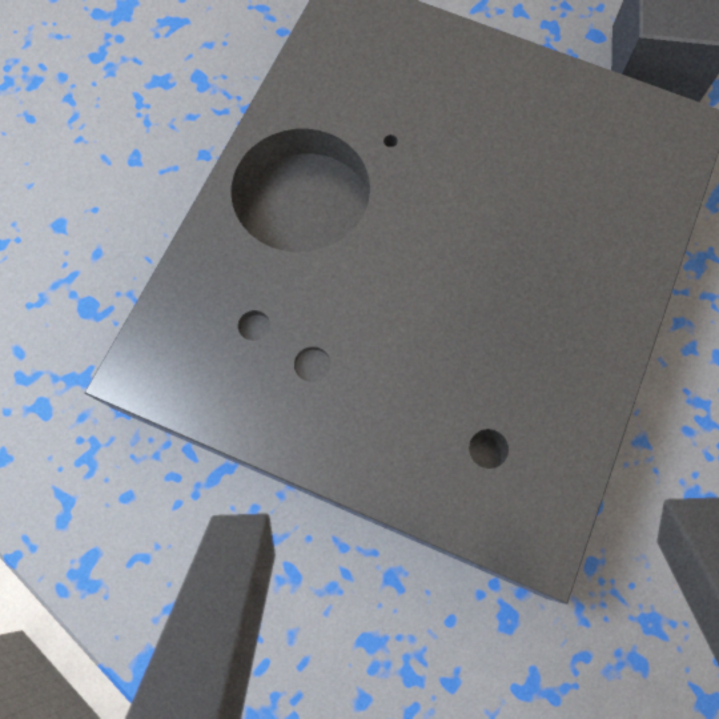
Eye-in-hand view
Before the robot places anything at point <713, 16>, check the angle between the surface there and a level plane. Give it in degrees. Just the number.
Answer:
0
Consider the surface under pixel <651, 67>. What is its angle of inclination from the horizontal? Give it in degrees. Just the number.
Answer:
90
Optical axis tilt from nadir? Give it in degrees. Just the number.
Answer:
16
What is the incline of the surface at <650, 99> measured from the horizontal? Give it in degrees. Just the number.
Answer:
0
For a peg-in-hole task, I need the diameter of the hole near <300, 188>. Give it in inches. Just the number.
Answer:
2
